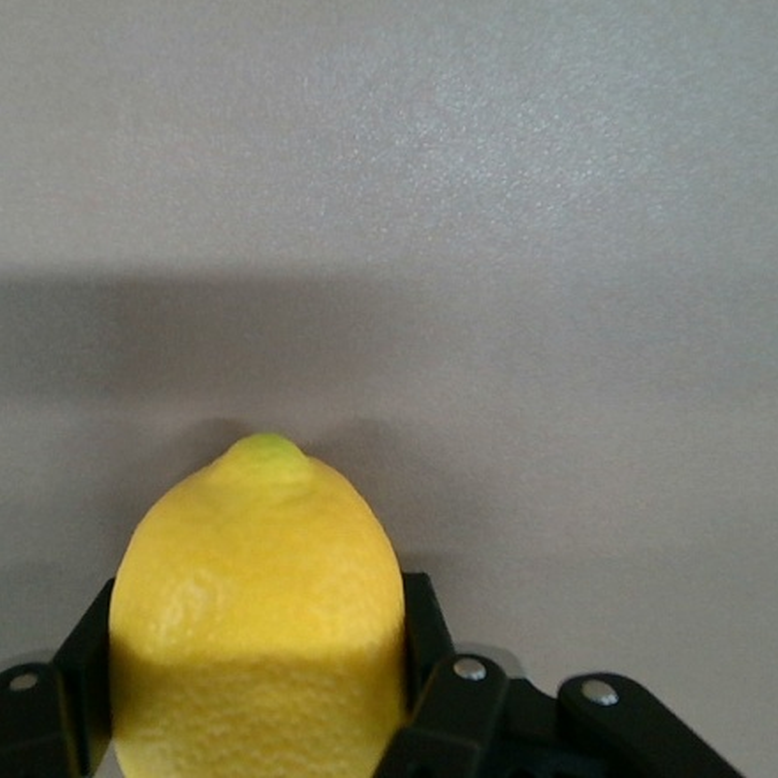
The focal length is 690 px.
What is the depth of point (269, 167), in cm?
15.1
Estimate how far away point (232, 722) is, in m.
0.11
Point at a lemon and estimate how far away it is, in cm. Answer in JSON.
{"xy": [259, 610], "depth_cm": 11.4}
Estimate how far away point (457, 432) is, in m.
0.16
